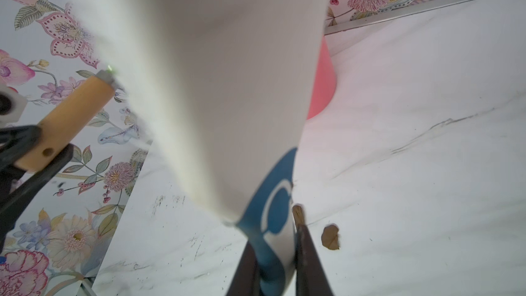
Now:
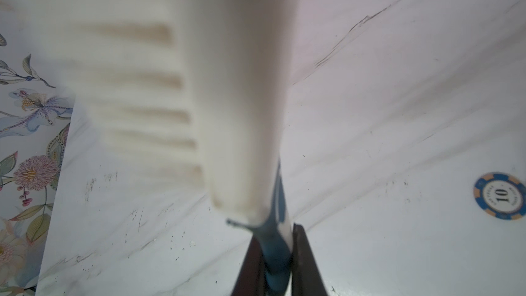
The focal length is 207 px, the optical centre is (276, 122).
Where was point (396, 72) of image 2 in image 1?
[481, 183]
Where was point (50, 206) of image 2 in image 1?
[121, 208]
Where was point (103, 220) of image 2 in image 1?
[165, 237]
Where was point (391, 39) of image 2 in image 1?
[477, 147]
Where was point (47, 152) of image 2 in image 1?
[129, 161]
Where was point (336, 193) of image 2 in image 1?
[403, 292]
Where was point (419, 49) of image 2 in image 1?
[509, 166]
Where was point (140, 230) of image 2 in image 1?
[196, 259]
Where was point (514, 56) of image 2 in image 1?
out of view
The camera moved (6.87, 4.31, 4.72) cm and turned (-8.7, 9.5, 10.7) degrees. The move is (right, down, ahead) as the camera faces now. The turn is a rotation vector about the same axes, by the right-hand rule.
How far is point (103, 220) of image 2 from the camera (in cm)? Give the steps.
Same point in image 1: (165, 237)
Lens distortion: small, but non-square pixels can throw off triangulation
Depth: about 46.0 cm
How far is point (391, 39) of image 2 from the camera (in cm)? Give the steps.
Same point in image 1: (477, 147)
Lens distortion: small, but non-square pixels can throw off triangulation
Depth: about 27.6 cm
